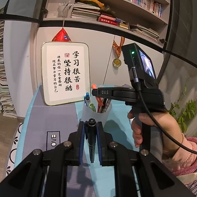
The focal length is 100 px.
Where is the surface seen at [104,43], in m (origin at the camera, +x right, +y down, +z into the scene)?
(0.047, -0.371, 0.611)

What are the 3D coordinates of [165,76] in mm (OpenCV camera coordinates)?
(686, -222, 841)

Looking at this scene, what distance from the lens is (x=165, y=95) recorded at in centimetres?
11.5

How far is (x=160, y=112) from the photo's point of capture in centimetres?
12.7

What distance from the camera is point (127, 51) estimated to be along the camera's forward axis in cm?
15.1

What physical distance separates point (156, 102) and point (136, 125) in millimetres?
64

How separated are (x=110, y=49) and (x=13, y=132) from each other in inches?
43.71

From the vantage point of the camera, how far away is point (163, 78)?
865 mm

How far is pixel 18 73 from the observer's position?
520mm

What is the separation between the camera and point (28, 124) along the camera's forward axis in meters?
0.251

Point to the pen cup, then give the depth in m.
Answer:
(96, 114), 0.238 m

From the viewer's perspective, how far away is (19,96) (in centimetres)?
61.9

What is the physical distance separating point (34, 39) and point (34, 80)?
29.8 centimetres

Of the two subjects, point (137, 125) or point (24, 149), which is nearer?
point (137, 125)

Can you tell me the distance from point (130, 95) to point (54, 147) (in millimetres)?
225

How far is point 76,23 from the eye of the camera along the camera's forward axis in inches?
20.03

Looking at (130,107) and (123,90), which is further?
(130,107)

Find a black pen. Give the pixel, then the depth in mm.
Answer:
(91, 139), 121 mm

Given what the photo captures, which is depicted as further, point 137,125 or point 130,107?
point 130,107
